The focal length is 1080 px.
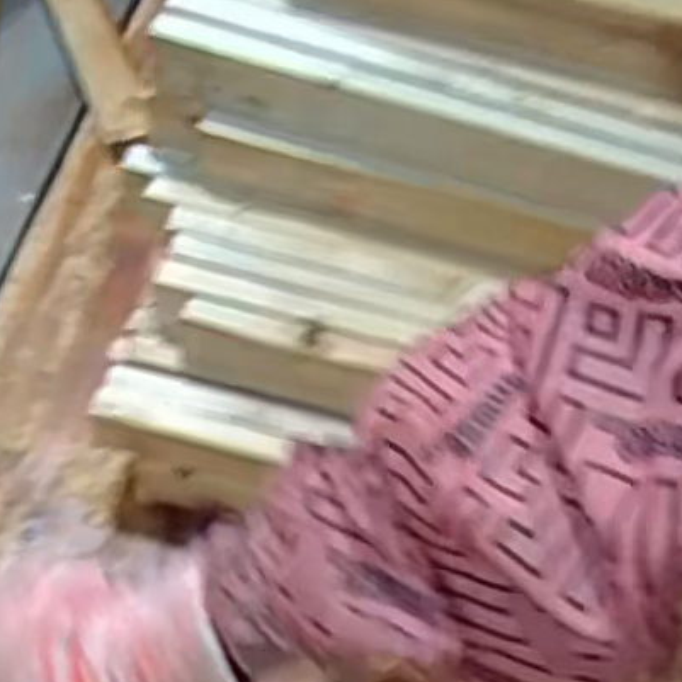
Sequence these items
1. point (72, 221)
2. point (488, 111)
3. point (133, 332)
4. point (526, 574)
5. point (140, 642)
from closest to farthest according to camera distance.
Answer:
1. point (526, 574)
2. point (140, 642)
3. point (488, 111)
4. point (133, 332)
5. point (72, 221)

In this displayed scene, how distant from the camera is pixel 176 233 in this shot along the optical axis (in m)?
0.535

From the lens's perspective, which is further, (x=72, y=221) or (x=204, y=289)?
(x=72, y=221)

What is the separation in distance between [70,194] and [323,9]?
0.243 metres

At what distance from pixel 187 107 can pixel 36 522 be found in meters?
0.235

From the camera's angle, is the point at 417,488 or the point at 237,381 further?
the point at 237,381

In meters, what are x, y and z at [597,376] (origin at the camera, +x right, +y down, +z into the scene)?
(0.080, 0.011, 0.352)

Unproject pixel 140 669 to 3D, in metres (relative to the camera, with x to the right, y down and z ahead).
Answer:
(-0.075, 0.122, 0.405)

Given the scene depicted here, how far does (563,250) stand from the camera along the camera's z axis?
0.537m

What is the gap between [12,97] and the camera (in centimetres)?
74.8

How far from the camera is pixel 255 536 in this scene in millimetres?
404

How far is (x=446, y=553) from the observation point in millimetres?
380

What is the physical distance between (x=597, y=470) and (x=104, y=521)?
0.323m

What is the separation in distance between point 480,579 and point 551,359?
0.080m

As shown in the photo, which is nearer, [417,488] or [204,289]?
[417,488]

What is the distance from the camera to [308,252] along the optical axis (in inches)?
21.16

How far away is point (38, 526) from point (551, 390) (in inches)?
12.88

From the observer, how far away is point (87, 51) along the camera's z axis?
0.749 m

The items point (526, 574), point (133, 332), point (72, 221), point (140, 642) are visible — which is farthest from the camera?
point (72, 221)

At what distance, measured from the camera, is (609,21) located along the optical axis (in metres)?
0.498

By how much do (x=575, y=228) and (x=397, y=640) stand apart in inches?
9.44

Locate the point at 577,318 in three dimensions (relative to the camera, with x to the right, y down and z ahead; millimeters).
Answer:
(75, -8, 358)

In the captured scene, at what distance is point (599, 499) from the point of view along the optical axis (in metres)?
0.337
